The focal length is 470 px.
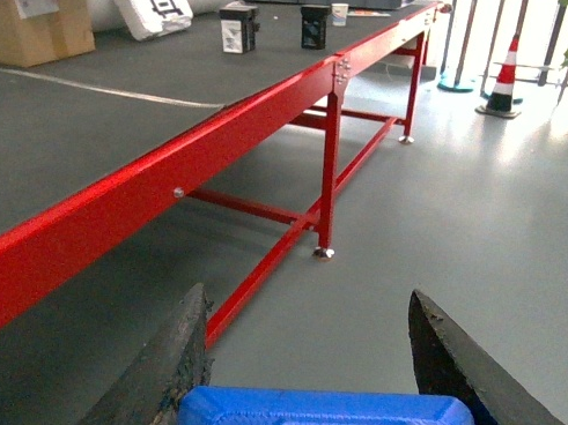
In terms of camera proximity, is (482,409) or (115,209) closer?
(482,409)

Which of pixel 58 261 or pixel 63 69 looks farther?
pixel 63 69

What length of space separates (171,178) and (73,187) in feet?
0.566

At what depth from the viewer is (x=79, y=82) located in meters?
1.136

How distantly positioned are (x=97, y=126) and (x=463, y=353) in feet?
2.999

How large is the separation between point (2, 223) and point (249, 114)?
1.806 ft

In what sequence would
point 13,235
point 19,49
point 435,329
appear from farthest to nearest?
point 19,49 → point 13,235 → point 435,329

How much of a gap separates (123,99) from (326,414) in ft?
3.477

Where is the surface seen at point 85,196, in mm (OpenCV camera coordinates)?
(-280, -22, 646)

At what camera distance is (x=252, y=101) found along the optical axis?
3.377ft

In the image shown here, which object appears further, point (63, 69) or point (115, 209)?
point (63, 69)

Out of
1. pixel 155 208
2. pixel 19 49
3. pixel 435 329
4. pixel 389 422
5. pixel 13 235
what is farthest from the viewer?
pixel 19 49

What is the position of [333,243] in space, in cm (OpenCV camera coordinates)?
(20.1, 12.4, 191.7)

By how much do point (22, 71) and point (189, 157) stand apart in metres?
0.739

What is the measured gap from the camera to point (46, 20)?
127.9 centimetres

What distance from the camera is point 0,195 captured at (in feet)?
2.115

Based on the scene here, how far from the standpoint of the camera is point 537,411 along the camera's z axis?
0.226 ft

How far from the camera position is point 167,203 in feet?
2.606

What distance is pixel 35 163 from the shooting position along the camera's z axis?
73.7cm

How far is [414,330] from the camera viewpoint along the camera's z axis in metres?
0.103

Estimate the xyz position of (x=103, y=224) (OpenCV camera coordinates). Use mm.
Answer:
(-262, 17, 667)

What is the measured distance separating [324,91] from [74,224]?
0.927m

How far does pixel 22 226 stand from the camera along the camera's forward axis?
578 millimetres
